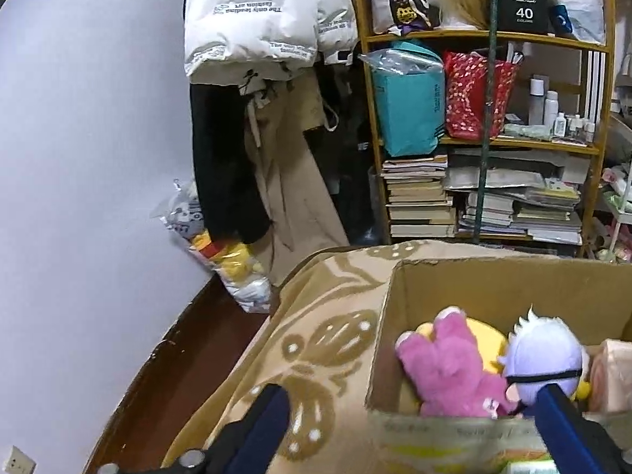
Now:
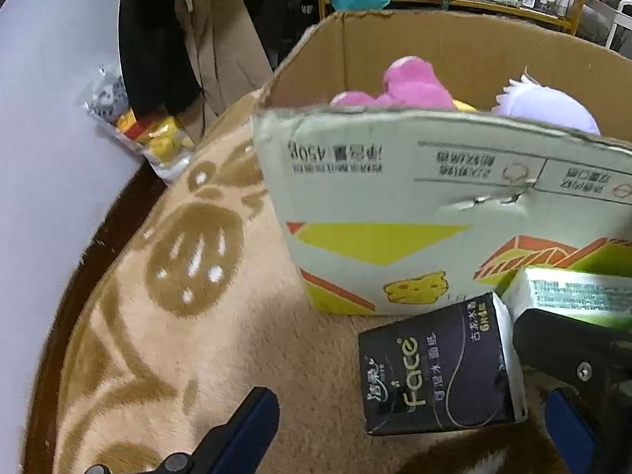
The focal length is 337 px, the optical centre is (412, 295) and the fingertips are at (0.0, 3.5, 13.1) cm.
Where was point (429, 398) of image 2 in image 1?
out of view
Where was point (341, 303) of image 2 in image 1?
[405, 472]
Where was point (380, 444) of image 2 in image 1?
out of view
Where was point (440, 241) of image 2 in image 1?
[460, 453]
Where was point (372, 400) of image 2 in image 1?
out of view
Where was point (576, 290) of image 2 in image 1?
[541, 473]
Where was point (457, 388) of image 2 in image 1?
out of view
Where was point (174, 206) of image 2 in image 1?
[273, 371]
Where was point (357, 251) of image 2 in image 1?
[416, 455]
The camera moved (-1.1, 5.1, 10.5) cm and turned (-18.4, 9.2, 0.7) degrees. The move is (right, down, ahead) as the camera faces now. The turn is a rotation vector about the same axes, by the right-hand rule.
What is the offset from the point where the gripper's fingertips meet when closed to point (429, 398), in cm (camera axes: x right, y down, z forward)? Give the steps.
In image 1: out of view, so can't triangulate
Estimated depth ≈ 11.9 cm
Right of the camera ≈ 0.6 cm
Down from the camera ≈ 3.8 cm
Offset = (right, down, depth) - fingertips = (0.6, 3.8, 11.9) - (0.0, 3.5, 13.1) = (0.6, 0.3, -1.2) cm
Would closing now pinch that exact spot? yes
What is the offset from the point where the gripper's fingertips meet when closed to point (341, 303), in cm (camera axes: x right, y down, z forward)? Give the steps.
In image 1: (405, 472)
Lens distortion: too large to triangulate
Estimated depth ≈ 15.5 cm
Right of the camera = (x - centre x) * depth / focal length = (341 - 412) * 15.5 / 337 = -3.3 cm
Down from the camera = (y - centre y) * depth / focal length = (303 - 295) * 15.5 / 337 = 0.4 cm
Offset = (right, down, depth) - fingertips = (-3.3, 0.4, 15.5) - (0.0, 3.5, 13.1) = (-3.3, -3.1, 2.4) cm
Would closing now pinch that exact spot? no
